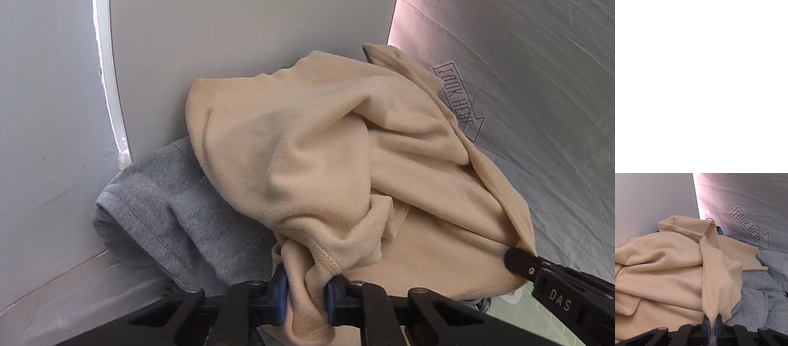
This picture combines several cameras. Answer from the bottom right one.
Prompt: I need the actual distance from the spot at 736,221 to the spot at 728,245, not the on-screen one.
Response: 11.3 centimeters or so.

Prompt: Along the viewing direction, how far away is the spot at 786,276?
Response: Close to 33.6 centimeters.

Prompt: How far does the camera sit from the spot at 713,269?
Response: 18.1 centimeters from the camera.

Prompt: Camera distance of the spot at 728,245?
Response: 32.7 centimeters or so.

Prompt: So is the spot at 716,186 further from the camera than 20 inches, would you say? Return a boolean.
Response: False

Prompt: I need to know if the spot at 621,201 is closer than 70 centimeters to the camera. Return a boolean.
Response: True

